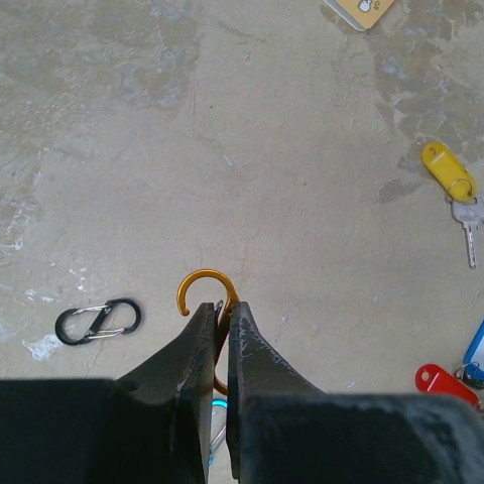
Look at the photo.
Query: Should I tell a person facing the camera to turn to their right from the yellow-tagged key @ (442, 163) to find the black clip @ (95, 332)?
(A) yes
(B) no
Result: (A)
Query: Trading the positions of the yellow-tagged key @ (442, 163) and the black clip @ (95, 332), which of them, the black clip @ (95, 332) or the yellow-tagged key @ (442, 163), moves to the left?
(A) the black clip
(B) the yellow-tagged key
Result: (B)
